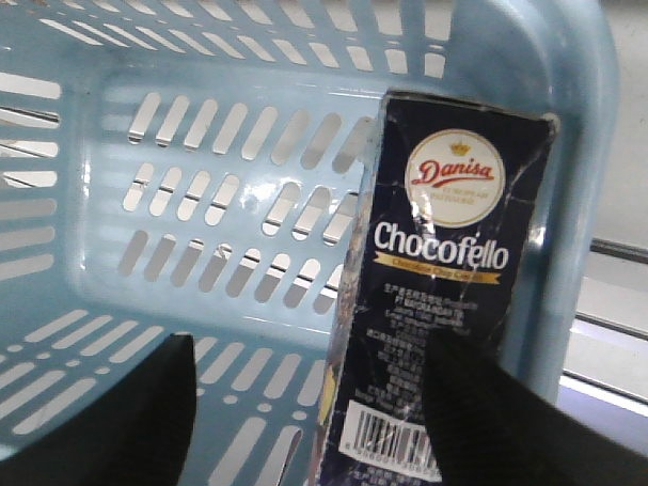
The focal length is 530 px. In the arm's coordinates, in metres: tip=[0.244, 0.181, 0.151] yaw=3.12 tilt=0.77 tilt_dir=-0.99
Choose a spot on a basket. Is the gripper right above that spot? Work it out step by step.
Basket: pixel (164, 157)
Going straight down, the gripper lands at: (339, 371)
Error right in the picture ≈ -0.156 m
Error up in the picture ≈ 0.122 m
Picture right, in the arm's axes = (cos(yaw), sin(yaw)) = (cos(3.12), sin(3.12)) = (-1.000, 0.022)
Picture up, in the arm's axes = (-sin(yaw), cos(yaw)) = (-0.022, -1.000)
Move = error right * picture right + error up * picture up = -0.156 * (-1.000, 0.022) + 0.122 * (-0.022, -1.000) = (0.153, -0.125) m
New position = tip + move = (0.244, 0.181) + (0.153, -0.125) = (0.397, 0.056) m
Distance to move = sqrt(0.153^2 + (-0.125)^2) = 0.198 m
Lined up (within 0.02 m)? 0.198 >= 0.02, so no
